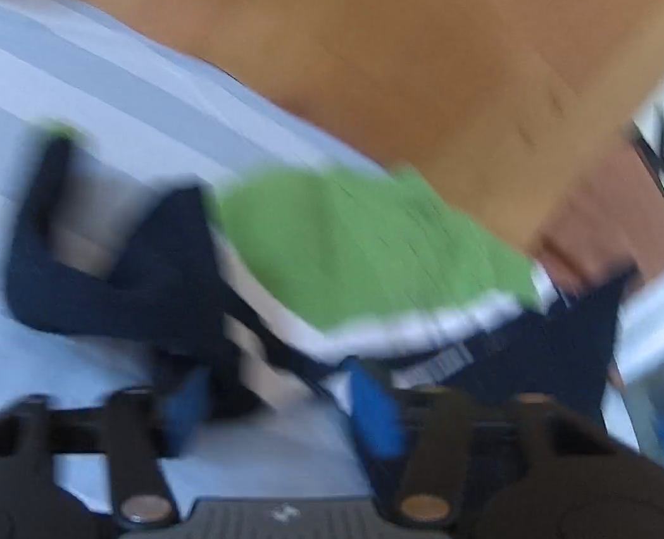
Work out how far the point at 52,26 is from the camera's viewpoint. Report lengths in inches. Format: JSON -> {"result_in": 11}
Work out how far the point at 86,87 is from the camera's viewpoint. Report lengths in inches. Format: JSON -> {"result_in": 10}
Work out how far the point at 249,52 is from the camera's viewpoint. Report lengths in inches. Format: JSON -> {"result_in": 15}
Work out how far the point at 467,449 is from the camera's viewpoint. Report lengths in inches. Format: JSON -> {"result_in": 3}
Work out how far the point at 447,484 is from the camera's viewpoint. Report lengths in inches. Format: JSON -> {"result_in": 3}
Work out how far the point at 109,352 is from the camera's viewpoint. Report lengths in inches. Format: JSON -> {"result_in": 7}
